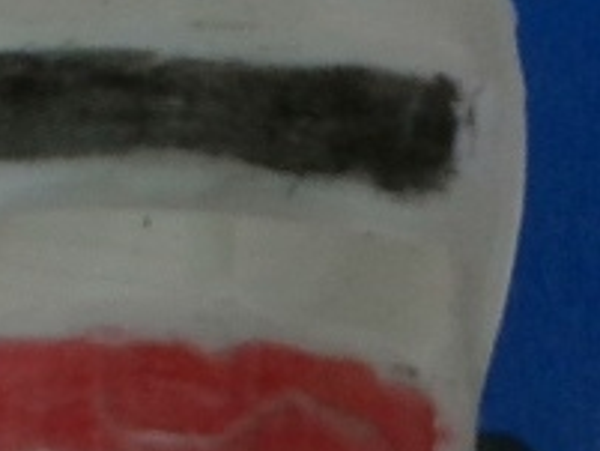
[request] depth from camera for the point at x=565, y=174
(Unit: millimetres)
[reply] Somewhere near 187 mm.
[request] How much is the distance from the point at x=246, y=46 to the point at x=105, y=73? (Unit: millimetres)
[reply] 10 mm or so.
[request] From the viewpoint of this shot, is the point at x=246, y=46 under 45 mm away? True or false?
[reply] False
